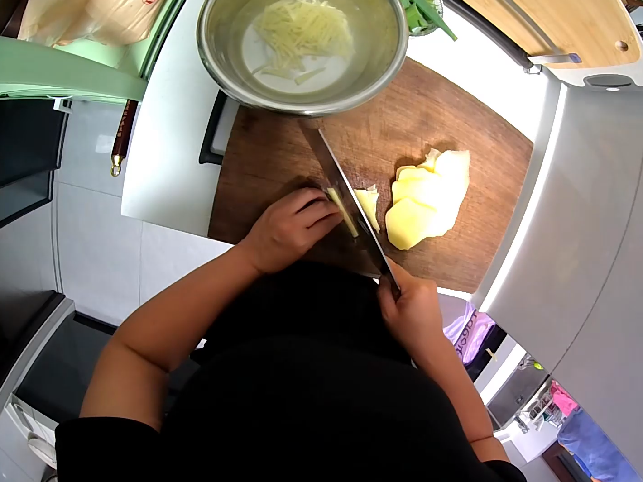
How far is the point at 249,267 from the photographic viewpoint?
0.985 ft

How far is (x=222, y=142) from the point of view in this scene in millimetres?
317

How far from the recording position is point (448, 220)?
13.13 inches

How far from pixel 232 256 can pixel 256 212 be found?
0.190 ft

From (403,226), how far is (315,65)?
0.223 metres

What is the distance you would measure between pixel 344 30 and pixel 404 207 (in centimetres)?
22.9

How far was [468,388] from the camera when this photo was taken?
10.33 inches

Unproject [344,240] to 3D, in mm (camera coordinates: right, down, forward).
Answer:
(30, -1, 362)

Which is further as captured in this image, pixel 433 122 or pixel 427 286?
pixel 433 122

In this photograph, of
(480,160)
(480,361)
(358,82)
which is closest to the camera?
(358,82)

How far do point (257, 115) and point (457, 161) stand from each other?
244mm

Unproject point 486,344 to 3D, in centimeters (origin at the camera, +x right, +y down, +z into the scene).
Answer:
(51.7, 32.4, 72.2)

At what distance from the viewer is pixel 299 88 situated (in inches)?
10.97

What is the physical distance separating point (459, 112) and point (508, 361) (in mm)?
1677

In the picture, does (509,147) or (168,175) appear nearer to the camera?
(168,175)

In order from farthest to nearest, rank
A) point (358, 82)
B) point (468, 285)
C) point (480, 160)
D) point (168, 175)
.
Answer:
point (468, 285), point (480, 160), point (168, 175), point (358, 82)

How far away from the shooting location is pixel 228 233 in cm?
33.0

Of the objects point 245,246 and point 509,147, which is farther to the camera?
point 509,147

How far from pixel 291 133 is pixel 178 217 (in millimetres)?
176

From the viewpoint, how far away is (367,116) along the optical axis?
0.305 metres

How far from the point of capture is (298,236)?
0.285 metres

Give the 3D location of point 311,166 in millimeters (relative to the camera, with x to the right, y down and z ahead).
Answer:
(-12, -87, 318)

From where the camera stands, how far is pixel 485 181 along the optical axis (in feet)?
1.188
